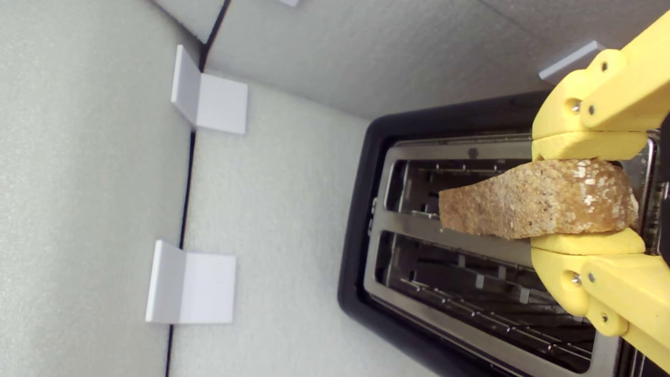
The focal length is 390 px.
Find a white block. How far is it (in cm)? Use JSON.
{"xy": [191, 286], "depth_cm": 40.1}
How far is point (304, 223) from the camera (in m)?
0.488
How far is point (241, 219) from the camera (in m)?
0.447
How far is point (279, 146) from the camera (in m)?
0.493
